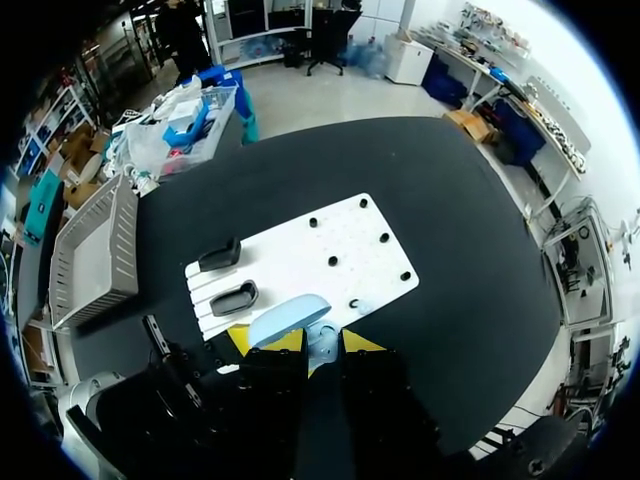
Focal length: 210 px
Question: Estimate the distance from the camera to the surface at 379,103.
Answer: about 1666mm

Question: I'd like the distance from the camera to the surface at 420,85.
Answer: about 1960mm

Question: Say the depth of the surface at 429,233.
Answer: about 308mm

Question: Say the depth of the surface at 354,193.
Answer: about 324mm

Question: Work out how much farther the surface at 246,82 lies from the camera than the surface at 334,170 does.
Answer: about 1429mm

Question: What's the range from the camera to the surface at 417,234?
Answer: about 306mm

